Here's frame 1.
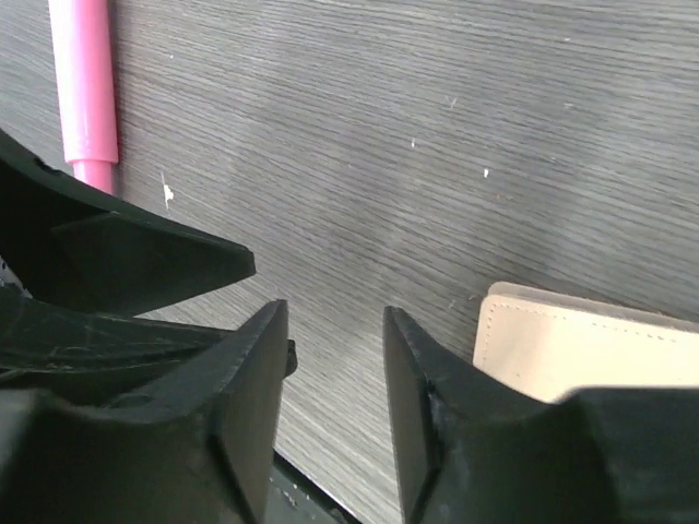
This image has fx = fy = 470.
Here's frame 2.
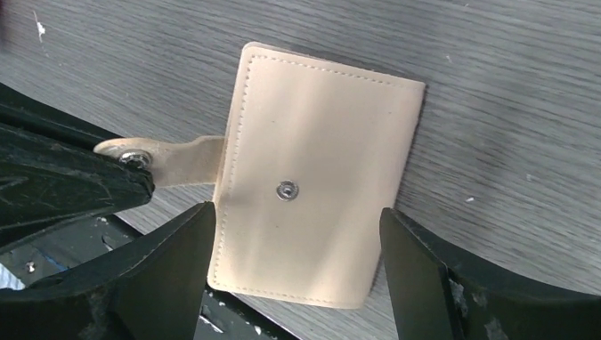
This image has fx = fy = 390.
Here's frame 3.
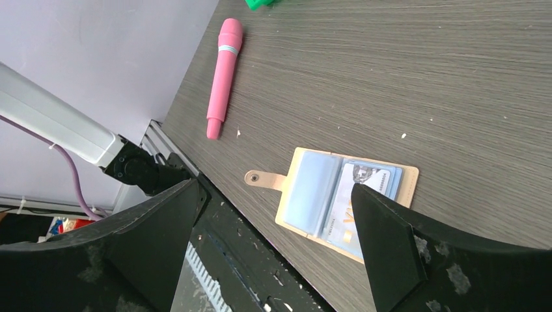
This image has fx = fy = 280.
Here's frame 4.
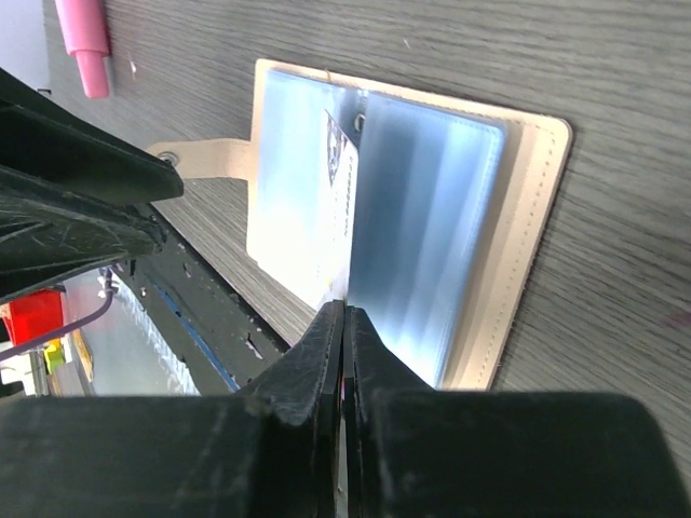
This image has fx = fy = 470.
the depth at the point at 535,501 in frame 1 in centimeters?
about 4.3cm
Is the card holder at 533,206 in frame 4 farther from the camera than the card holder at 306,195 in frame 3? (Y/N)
N
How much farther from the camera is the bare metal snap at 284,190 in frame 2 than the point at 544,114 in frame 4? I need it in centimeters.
3.0cm
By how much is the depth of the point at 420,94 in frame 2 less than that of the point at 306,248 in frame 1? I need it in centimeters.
7.9cm
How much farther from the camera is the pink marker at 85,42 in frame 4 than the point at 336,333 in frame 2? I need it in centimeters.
18.5cm
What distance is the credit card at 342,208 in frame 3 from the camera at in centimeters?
about 30.0cm
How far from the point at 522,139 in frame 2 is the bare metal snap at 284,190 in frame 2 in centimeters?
about 9.6cm
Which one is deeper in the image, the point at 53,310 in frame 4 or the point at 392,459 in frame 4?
the point at 53,310 in frame 4
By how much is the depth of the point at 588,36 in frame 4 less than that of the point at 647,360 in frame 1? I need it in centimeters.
3.0cm
